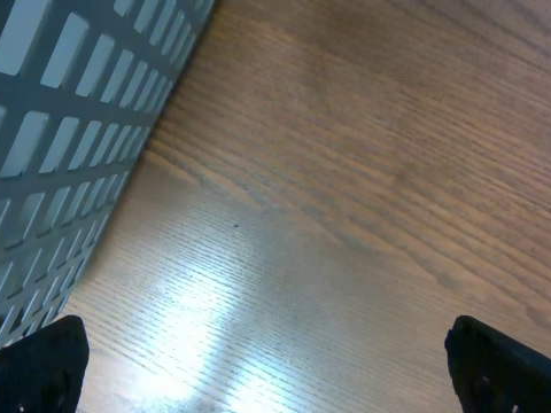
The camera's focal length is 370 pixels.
1. Robot, how far up or down in your own frame do you need to shift to line up with the grey basket near (35,79)?
up: 0.056 metres
2. Exercise: find the lateral displacement from the fingertips to the grey basket near (35,79).
left: 0.075 metres
3. How far to go forward till I'm level with the grey basket near (35,79)?
approx. 0.059 metres
